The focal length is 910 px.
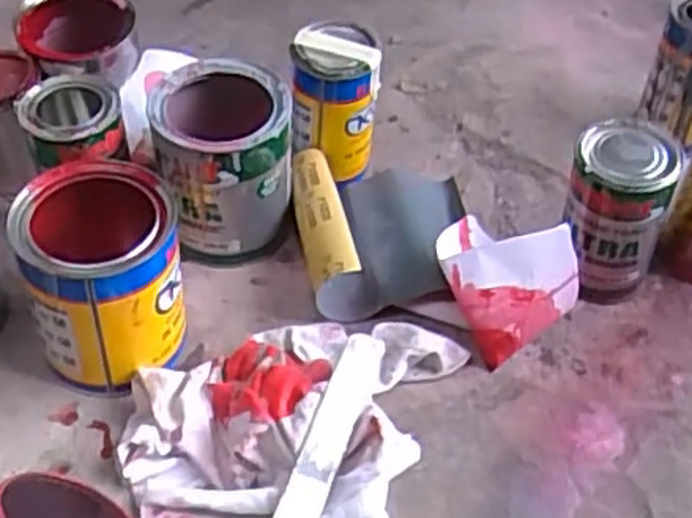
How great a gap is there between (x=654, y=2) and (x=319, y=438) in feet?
2.28

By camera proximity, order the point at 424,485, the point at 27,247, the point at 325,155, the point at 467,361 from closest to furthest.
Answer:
1. the point at 27,247
2. the point at 424,485
3. the point at 467,361
4. the point at 325,155

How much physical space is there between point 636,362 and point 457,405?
145 millimetres

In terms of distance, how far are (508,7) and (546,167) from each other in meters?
0.24

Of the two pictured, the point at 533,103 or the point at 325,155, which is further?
the point at 533,103

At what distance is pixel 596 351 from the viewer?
68.2 cm

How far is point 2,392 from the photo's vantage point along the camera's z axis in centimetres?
62.8

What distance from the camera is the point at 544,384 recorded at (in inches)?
25.92

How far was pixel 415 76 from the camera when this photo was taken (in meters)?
0.88

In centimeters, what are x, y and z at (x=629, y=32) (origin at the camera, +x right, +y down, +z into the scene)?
(29.3, -23.5, 93.8)

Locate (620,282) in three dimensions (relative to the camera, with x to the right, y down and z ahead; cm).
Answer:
(20.7, 1.8, 69.2)

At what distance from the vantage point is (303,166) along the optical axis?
719mm

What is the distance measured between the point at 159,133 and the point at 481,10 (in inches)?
17.73

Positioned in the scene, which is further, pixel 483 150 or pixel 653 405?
pixel 483 150

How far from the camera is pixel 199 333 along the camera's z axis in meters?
0.67

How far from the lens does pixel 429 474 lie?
60.6 cm

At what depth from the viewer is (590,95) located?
87.7cm

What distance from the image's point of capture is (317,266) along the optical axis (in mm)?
662

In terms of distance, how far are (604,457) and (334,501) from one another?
201 millimetres

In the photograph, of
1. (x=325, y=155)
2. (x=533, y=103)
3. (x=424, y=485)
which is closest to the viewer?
(x=424, y=485)

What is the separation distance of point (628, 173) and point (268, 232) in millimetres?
271

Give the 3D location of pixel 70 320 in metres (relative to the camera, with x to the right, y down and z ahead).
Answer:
(-0.176, 0.039, 0.574)

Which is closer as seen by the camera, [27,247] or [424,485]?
[27,247]
